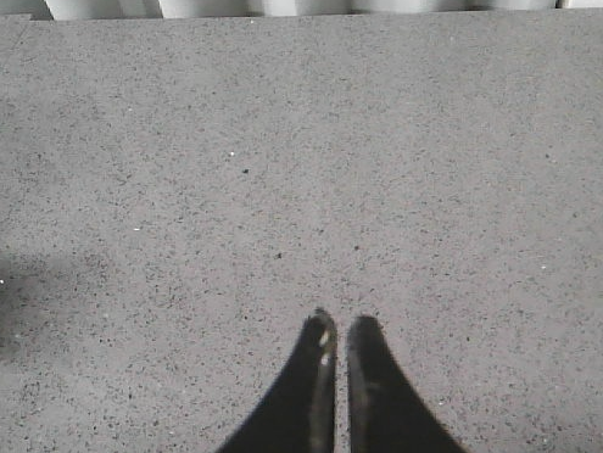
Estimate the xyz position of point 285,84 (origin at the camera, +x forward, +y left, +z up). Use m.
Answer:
(0.565, 0.015, 0.136)

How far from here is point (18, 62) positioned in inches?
24.55

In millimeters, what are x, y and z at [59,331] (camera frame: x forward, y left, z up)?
(441, 171, -74)

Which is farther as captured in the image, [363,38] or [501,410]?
[363,38]

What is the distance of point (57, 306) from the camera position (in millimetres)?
453

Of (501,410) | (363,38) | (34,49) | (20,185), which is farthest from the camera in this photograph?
(34,49)

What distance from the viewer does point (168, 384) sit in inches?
16.14

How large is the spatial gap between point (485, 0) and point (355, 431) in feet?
2.051

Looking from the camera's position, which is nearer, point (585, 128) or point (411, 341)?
point (411, 341)

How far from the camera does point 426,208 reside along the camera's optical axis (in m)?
0.466

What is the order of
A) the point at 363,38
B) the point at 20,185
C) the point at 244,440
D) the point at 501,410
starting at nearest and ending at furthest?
1. the point at 244,440
2. the point at 501,410
3. the point at 20,185
4. the point at 363,38

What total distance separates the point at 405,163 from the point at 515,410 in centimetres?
21.2

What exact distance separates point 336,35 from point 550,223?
0.950 feet

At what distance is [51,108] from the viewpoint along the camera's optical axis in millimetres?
579

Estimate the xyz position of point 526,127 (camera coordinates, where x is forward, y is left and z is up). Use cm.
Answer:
(50.2, -19.4, 8.5)

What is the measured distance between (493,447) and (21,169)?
0.438 m

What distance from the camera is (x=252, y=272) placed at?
45.2cm

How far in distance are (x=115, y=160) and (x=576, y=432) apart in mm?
414

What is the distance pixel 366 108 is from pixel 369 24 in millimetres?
122

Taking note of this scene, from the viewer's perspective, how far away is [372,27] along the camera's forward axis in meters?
0.601

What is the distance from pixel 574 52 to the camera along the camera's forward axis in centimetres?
54.6

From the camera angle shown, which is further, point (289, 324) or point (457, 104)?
point (457, 104)

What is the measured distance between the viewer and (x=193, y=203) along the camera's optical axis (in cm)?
49.6
